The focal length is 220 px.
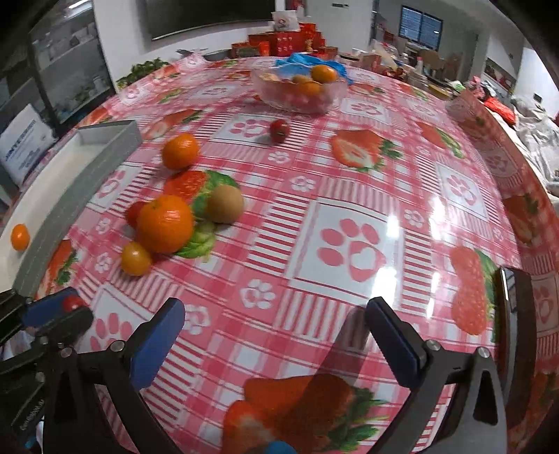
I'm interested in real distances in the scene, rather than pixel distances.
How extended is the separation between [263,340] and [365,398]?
0.221 feet

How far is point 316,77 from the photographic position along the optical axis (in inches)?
9.05

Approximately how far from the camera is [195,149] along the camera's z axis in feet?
0.565

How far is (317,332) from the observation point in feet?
0.354

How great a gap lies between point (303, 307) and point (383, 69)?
3.470 ft

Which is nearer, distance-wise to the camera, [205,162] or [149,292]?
[149,292]

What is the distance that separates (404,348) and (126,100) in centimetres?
59.3

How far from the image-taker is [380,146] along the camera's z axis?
19.9 cm

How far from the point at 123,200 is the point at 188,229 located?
4.07 inches

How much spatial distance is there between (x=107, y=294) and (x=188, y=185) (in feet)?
0.373

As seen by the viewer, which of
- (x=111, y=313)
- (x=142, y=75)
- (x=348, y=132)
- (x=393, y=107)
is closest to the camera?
(x=111, y=313)

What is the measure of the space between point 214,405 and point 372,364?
90 millimetres

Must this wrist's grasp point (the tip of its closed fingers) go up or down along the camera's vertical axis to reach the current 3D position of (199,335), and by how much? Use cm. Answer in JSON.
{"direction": "down", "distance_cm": 1.9}

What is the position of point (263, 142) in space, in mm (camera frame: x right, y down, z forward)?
(-11, -98, 202)

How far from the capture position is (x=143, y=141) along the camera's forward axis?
228 mm

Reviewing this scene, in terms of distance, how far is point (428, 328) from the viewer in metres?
0.102

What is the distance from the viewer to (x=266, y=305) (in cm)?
11.8

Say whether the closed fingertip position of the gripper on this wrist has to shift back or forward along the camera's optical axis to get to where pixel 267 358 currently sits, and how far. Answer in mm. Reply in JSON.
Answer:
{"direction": "back", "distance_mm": 27}

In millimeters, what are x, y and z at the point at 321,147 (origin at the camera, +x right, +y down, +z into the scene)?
(47, -91, 196)

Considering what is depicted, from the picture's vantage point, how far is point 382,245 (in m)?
0.135

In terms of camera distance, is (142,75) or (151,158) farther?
(142,75)

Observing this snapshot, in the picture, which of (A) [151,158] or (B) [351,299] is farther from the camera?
(A) [151,158]

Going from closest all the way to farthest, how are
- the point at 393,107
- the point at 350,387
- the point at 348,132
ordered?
the point at 350,387 → the point at 348,132 → the point at 393,107

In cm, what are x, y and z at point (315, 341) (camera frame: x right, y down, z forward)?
(2.2, 5.5, 10.5)

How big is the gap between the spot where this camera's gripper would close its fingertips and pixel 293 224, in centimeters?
5.2

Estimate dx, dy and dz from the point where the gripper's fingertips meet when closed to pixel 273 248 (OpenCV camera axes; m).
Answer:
(-0.002, -0.030, 0.008)

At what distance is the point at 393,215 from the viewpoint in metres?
0.150
